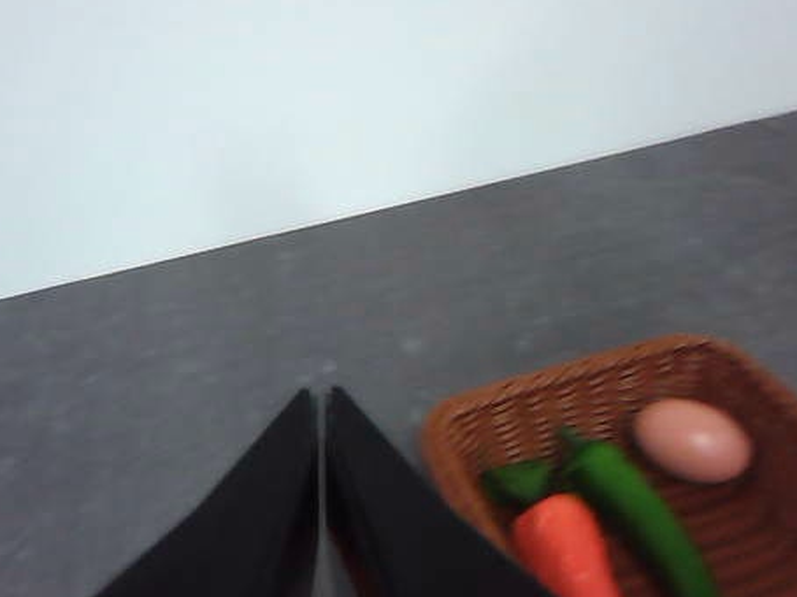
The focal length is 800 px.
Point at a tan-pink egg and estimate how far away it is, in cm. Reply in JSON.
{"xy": [685, 436], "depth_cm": 43.8}
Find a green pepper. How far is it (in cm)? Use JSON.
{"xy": [599, 473], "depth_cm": 43.0}
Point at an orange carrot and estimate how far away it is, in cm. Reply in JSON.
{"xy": [557, 534], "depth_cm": 39.5}
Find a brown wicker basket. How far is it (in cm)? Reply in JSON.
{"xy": [783, 532], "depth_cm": 41.6}
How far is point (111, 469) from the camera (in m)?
0.556
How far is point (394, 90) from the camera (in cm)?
73.2
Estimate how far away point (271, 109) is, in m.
0.718
